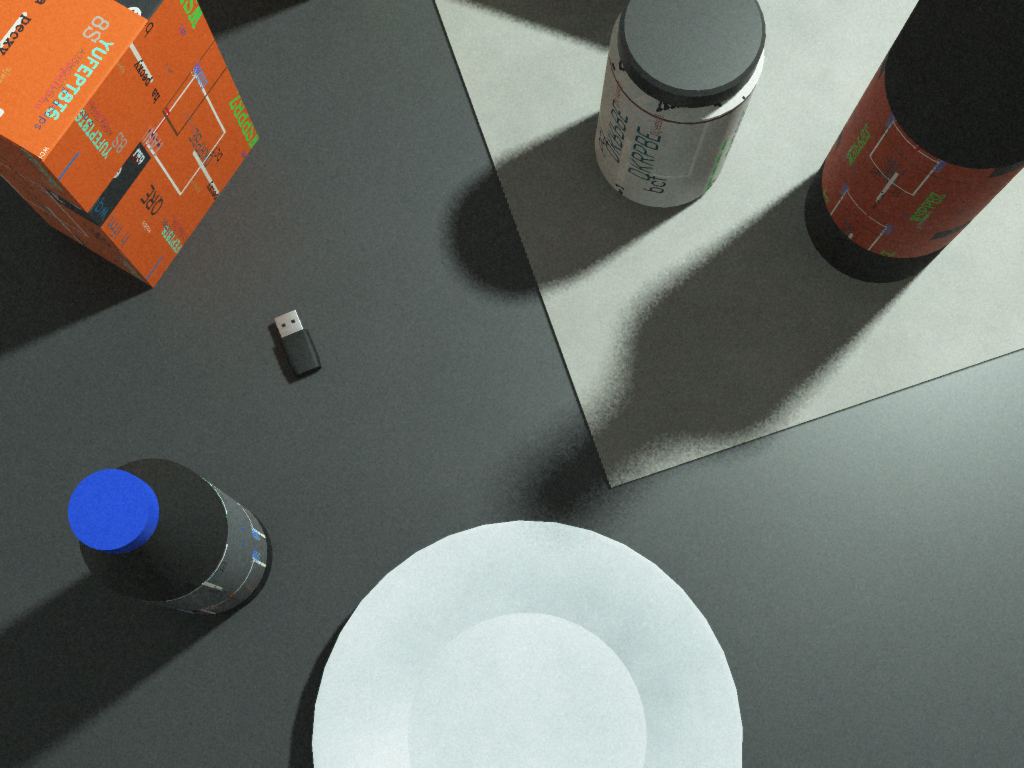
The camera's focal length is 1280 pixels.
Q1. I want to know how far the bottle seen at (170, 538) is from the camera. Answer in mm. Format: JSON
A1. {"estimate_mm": 494}

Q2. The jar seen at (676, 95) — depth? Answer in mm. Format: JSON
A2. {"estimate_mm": 556}

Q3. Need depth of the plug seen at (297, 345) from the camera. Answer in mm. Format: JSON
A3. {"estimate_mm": 656}

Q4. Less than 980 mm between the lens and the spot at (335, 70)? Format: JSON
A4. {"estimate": true}

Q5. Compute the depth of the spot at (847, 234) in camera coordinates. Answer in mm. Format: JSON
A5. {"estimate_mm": 632}

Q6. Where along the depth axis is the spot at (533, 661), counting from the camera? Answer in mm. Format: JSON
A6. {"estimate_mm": 622}

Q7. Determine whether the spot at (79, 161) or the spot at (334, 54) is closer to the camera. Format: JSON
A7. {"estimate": "spot at (79, 161)"}

